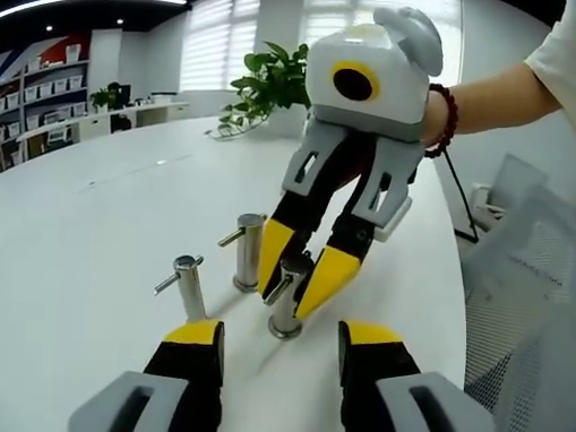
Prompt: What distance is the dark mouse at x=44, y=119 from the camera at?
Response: I don't see a dark mouse.

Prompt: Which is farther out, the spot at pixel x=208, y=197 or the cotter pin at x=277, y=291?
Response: Looks like the spot at pixel x=208, y=197.

